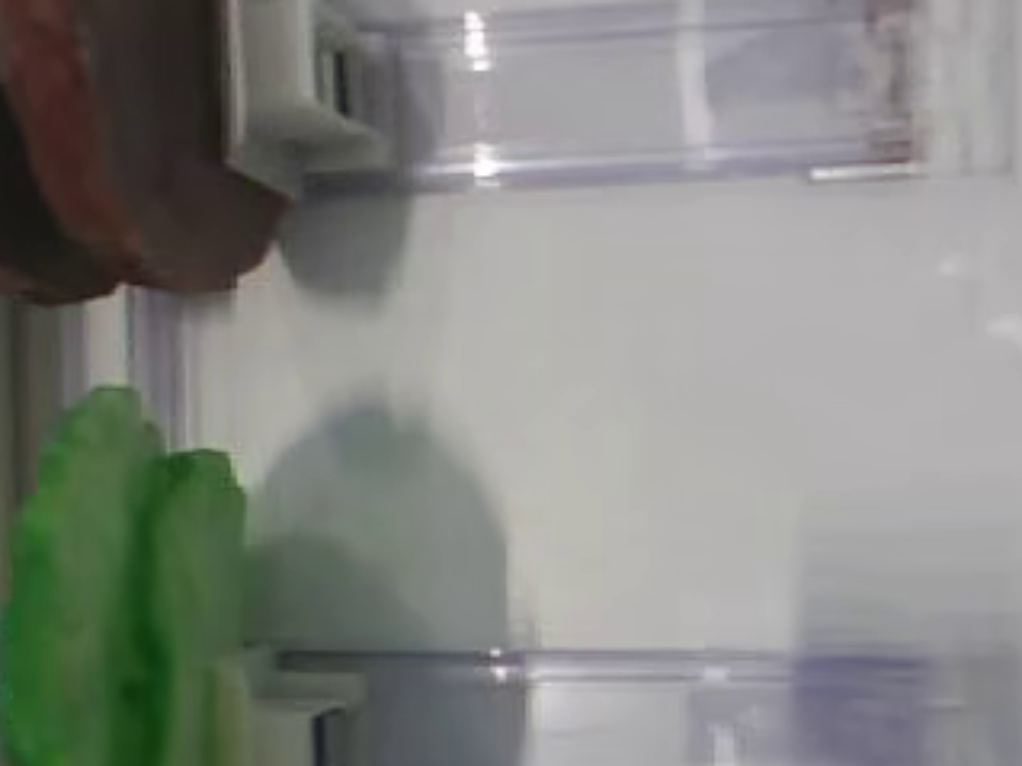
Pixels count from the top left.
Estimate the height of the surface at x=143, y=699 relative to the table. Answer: roughly 0.094m
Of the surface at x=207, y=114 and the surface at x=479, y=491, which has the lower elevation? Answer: the surface at x=479, y=491
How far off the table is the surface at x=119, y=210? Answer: roughly 0.079m
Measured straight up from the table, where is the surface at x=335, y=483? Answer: roughly 0.000m
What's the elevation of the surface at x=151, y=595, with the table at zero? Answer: roughly 0.085m
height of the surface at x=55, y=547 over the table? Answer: roughly 0.115m
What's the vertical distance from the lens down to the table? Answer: roughly 0.306m
